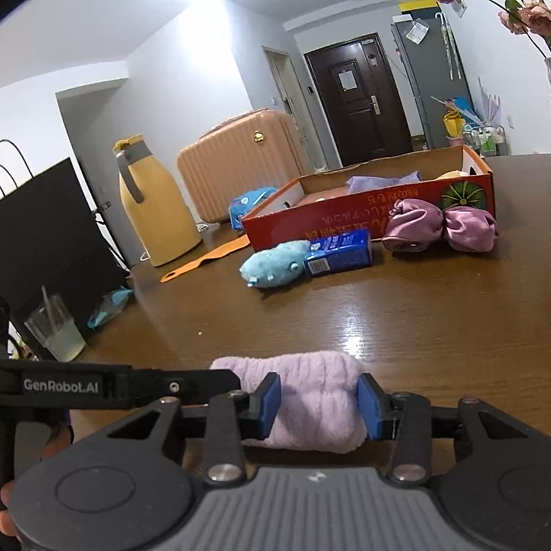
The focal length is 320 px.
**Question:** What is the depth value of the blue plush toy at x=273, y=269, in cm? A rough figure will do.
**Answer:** 34 cm.

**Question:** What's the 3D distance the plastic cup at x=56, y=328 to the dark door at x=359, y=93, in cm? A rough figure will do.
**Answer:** 485 cm.

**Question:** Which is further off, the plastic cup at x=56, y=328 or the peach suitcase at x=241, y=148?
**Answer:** The peach suitcase.

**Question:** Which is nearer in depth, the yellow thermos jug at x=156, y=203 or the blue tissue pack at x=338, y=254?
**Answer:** The blue tissue pack.

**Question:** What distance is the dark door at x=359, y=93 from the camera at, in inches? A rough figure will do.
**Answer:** 153 in.

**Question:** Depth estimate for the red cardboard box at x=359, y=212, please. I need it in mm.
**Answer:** 353 mm.

